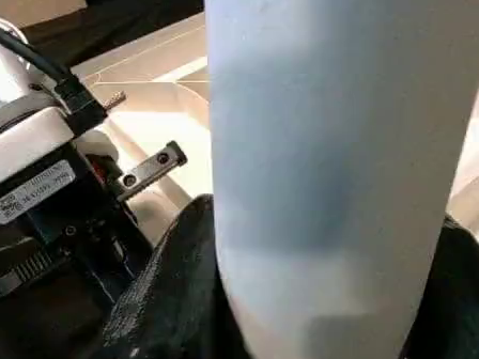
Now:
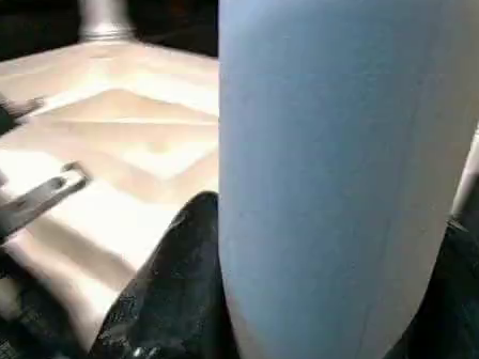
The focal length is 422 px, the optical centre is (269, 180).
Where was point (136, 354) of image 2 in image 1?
on the gripper
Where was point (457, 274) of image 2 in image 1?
on the gripper
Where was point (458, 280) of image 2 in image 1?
on the gripper
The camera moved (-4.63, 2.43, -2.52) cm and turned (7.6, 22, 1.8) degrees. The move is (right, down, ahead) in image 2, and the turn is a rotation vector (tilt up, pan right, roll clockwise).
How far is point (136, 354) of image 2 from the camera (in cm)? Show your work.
In image 1: it moves with the camera, so can't triangulate
Estimated depth ≈ 5.3 cm
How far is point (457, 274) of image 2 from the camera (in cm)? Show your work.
In image 1: it moves with the camera, so can't triangulate
Estimated depth ≈ 6.8 cm
